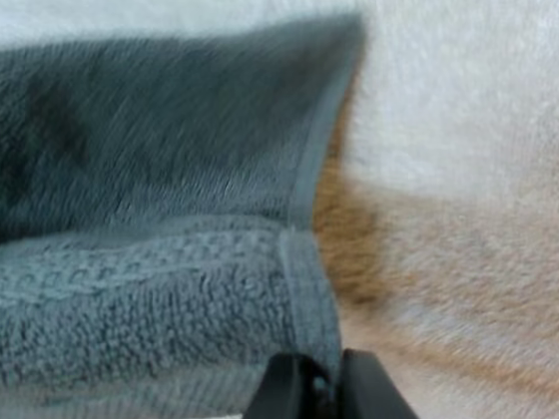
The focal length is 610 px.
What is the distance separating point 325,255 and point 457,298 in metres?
0.064

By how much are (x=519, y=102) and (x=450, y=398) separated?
0.462 feet

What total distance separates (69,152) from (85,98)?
0.026 m

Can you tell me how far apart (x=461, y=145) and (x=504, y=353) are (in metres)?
0.098

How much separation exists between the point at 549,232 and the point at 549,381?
0.067 metres

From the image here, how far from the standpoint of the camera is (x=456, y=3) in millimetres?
283

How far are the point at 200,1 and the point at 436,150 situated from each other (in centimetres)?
13.7

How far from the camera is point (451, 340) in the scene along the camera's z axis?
28.4cm

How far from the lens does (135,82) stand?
0.286m

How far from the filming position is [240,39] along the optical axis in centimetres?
28.8

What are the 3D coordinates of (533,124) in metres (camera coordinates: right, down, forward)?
(0.116, -0.039, 0.278)

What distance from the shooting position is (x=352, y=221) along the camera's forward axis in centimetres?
29.1

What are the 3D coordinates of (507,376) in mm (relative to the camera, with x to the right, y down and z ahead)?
(105, 77, 279)

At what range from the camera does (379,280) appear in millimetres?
289

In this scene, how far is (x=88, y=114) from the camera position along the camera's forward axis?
0.285 metres

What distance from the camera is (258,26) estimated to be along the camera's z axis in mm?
298

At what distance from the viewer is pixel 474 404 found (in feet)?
0.925

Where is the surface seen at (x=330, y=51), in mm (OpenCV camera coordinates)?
(24, -73, 281)
